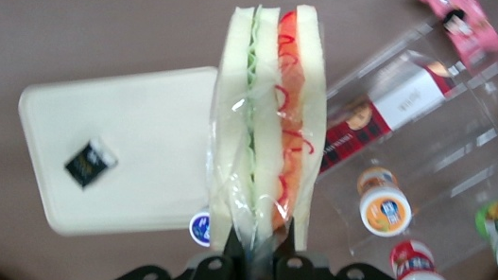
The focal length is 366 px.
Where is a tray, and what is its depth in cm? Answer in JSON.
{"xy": [134, 154], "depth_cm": 62.0}
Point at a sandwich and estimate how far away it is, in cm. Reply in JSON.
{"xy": [267, 126], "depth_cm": 13.5}
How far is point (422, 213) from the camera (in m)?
0.57
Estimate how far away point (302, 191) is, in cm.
13.4
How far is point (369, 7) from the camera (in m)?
0.53
